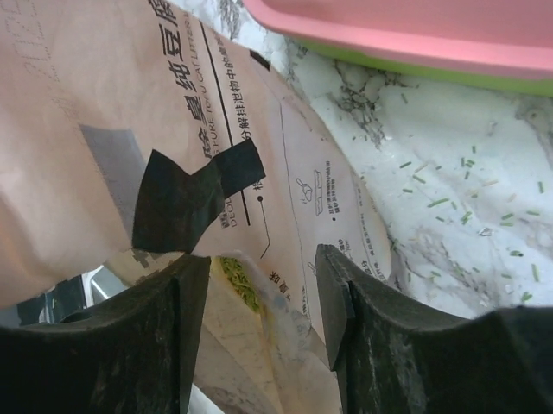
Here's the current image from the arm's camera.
> So how far away from us is the point at (479,62) in this picture?
186 millimetres
> How much further away from here is the point at (322,52) than the point at (363,396)?
214 millimetres
> Is the point at (417,117) further back in the scene than the point at (383,25)?
Yes
> What's the depth to the point at (474,172)?
254 millimetres
> Measure the straight-line distance from the point at (417,117) to the point at (363,396).
247 millimetres
> Estimate depth: the point at (535,254).
232 millimetres
> What is the Euclidean distance between the point at (383,25) and the point at (535,254)?
185 millimetres
